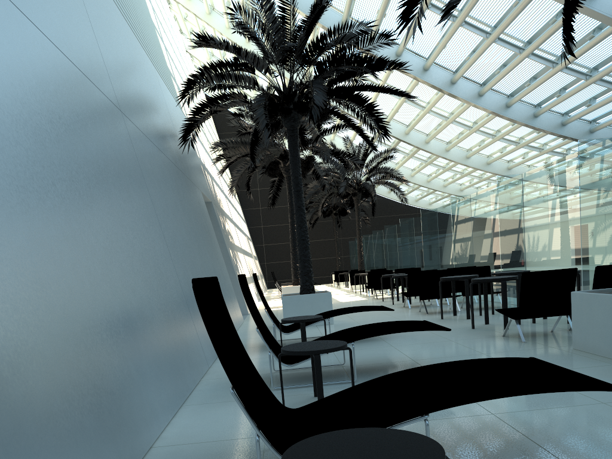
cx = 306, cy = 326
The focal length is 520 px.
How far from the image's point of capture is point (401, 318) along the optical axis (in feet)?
34.5

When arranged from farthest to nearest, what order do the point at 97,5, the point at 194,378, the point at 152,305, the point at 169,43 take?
the point at 169,43 → the point at 97,5 → the point at 194,378 → the point at 152,305

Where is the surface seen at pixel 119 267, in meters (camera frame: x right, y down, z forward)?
(-1.52, -0.48, 4.23)

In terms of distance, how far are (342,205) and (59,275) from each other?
30924mm

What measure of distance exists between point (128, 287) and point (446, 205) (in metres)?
12.5

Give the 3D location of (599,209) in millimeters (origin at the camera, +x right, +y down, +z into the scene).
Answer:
(4267, -1703, 7584)

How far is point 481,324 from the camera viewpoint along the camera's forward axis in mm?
8588

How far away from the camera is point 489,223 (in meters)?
12.1

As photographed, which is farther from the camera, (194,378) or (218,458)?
(194,378)

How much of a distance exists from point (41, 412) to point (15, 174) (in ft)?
4.61

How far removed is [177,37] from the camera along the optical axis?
77.1 ft

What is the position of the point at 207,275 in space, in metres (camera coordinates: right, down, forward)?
(-1.71, -0.87, 9.00)

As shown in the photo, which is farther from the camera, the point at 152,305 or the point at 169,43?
the point at 169,43

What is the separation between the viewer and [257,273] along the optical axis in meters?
28.3

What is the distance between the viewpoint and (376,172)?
23803mm

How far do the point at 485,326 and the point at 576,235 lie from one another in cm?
225

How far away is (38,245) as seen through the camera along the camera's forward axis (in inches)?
114

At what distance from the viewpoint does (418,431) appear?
3.52 metres

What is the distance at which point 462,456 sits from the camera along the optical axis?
9.89 ft

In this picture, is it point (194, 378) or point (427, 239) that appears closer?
point (194, 378)

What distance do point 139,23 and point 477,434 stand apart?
11.2 meters

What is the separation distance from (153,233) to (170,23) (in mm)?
19770

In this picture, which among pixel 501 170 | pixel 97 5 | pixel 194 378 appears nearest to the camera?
pixel 194 378
